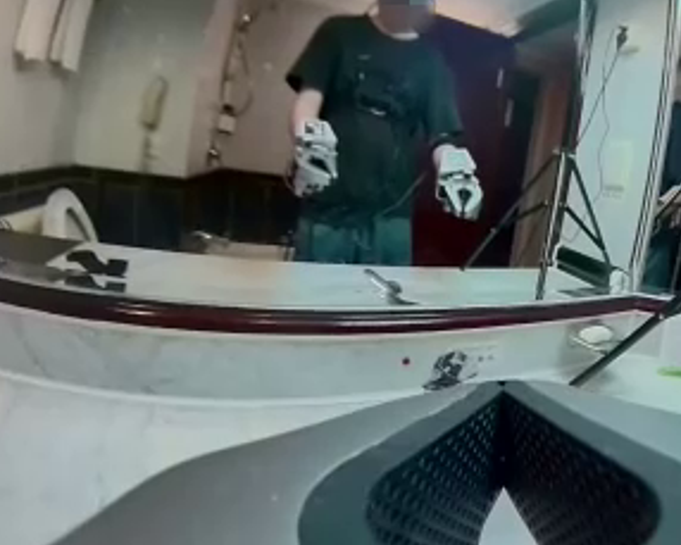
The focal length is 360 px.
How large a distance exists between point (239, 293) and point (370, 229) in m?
0.474

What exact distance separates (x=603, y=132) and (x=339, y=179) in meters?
0.841

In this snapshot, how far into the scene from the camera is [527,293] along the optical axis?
92.9 cm

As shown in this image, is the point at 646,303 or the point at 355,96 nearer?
the point at 646,303

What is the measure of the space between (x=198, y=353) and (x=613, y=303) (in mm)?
660

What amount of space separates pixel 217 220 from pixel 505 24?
2.090m

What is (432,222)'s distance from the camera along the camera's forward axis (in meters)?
1.606

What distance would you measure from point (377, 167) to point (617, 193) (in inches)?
29.39

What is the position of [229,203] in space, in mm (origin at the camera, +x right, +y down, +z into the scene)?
(-678, -396, 2282)

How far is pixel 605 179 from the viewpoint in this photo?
0.849m

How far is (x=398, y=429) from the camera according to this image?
90 mm

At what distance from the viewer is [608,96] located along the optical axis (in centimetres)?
79.8

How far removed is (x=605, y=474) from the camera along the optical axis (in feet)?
0.192

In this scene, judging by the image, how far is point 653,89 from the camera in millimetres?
652

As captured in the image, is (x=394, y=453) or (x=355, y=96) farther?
(x=355, y=96)

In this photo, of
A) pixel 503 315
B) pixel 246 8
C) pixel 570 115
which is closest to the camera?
pixel 503 315

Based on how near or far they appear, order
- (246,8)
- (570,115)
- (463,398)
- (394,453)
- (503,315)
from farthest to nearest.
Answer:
(246,8) → (570,115) → (503,315) → (463,398) → (394,453)

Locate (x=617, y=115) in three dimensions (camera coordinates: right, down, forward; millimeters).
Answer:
(802, -467, 777)

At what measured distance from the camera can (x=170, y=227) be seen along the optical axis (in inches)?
71.60

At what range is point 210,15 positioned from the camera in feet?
4.987

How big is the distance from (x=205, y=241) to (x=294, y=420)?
6.346 feet

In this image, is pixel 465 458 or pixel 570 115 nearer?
pixel 465 458

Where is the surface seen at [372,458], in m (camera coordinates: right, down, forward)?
(0.005, 0.041, 0.079)
